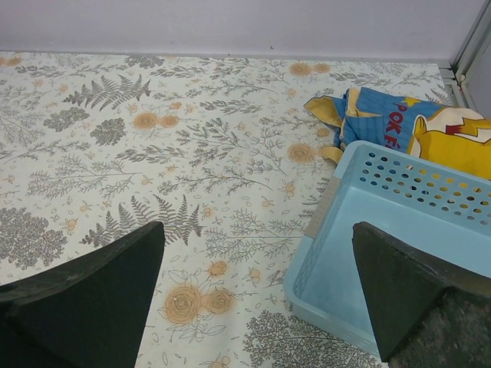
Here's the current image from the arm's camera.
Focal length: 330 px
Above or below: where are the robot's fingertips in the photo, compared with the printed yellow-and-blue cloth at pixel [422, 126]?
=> Below.
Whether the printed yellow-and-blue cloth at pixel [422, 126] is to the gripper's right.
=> Yes.
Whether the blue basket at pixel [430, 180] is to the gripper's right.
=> Yes.
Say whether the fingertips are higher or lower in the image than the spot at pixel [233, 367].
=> Higher.
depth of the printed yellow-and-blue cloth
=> 466mm.
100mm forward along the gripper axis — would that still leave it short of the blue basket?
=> Yes.
